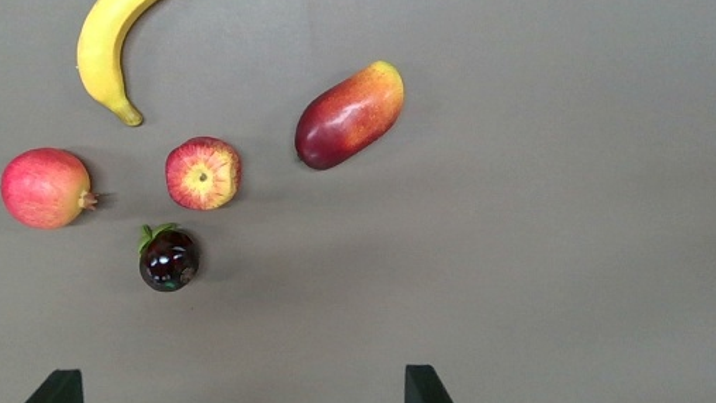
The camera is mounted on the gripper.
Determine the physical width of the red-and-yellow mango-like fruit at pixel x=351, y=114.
About 6.3 centimeters.
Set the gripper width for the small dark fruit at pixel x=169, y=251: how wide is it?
About 5.7 centimeters.
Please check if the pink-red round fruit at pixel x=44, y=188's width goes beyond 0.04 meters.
Yep.
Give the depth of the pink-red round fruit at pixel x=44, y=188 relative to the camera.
About 48.9 centimeters.
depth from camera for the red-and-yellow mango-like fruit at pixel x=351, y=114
About 49.4 centimeters.
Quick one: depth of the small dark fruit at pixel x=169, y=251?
About 52.5 centimeters.
